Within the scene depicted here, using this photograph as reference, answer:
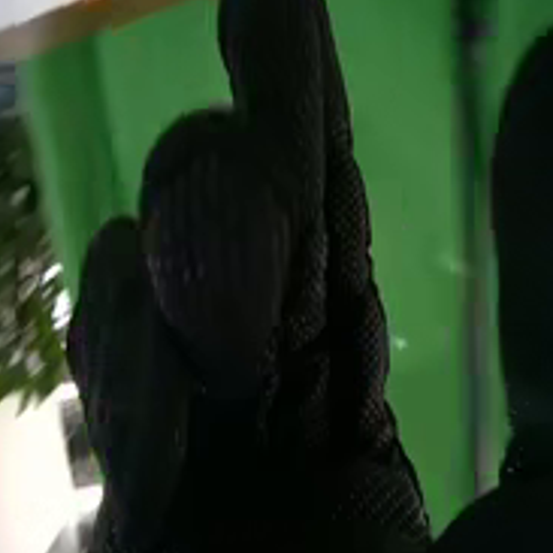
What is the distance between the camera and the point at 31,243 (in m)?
2.348

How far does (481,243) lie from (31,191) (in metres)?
2.791

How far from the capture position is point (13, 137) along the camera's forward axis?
7.538 feet

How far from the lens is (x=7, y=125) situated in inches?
90.04

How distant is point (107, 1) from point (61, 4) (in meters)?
0.036

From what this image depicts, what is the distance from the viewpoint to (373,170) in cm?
110.2

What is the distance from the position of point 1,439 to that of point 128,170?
2.148 meters

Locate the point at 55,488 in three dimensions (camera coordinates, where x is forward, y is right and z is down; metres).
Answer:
(2.915, -1.960, 1.057)

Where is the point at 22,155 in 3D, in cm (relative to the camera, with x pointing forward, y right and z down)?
(230.6, -179.5, -48.1)

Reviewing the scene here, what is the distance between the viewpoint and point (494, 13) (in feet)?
1.104

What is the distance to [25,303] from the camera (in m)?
2.364

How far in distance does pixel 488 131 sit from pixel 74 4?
388 millimetres

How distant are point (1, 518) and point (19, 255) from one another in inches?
43.42

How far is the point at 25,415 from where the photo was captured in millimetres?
2651

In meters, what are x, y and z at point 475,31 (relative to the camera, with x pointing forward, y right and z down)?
(0.335, 0.191, -0.133)

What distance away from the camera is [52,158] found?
45.44 inches

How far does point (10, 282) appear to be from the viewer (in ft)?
7.686
